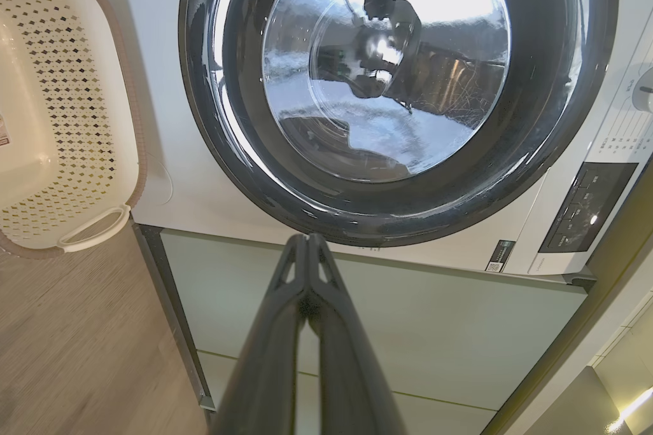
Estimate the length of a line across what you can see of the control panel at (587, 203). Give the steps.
True span ≈ 14.7 cm
Endpoints: (560, 253), (610, 163)
Span in pixels = √((610 − 560)² + (253 − 163)²) = 103 px
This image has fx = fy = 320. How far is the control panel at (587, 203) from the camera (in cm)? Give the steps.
Distance = focal length × true span ÷ span in pixels = 320 × 14.7 ÷ 103 = 45.7 cm
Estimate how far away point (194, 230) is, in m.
0.59
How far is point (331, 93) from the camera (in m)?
0.43
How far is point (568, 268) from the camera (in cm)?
48.7
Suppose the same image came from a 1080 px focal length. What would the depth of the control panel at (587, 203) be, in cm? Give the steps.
Distance = focal length × true span ÷ span in pixels = 1080 × 14.7 ÷ 103 = 154.1 cm
